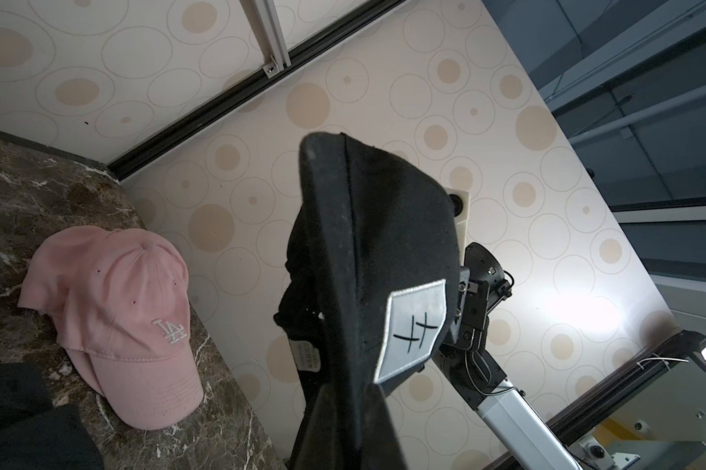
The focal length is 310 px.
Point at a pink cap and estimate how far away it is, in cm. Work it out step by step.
Location: (105, 279)
Edge pixels: (57, 233), (203, 395)
Span in the image = √((203 − 57)² + (395 − 233)²) = 218 px
Physical span ≈ 27.8 cm
Distance = focal length × physical span / span in the image = 310 × 27.8 / 218 = 39.5 cm
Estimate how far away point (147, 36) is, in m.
0.48
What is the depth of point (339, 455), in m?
0.07
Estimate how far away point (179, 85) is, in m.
0.61
